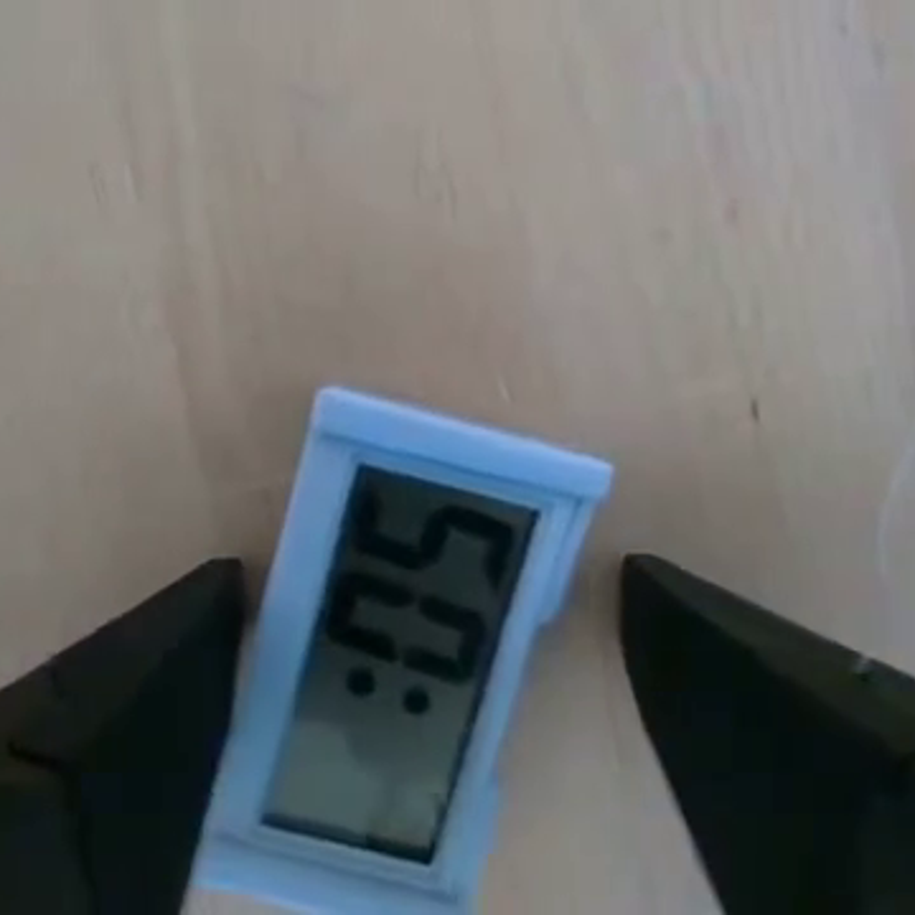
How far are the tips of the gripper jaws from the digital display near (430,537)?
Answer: roughly 1.8 cm
